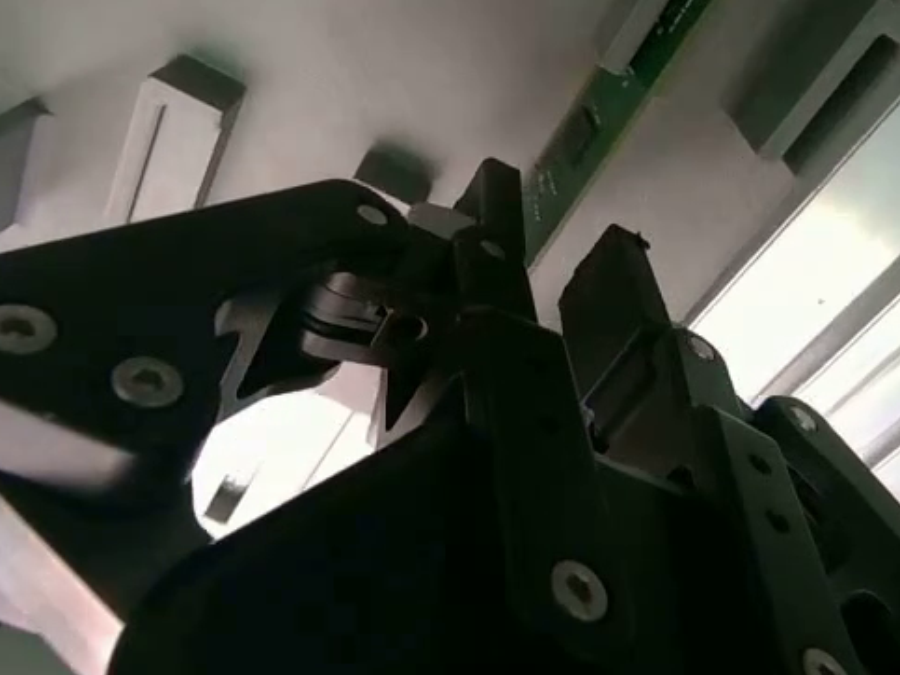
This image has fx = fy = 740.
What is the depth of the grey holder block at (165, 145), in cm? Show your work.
Real size ≈ 2.0 cm
Opposite edges: (127, 133), (217, 163)
Size in pixels = √((217 − 127)² + (163 − 133)²) = 95 px
Depth = focal length × real size ÷ size in pixels = 740 × 2.0 ÷ 95 = 15.6 cm
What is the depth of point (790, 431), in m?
0.117
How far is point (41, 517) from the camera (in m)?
0.064
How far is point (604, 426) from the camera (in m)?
0.128
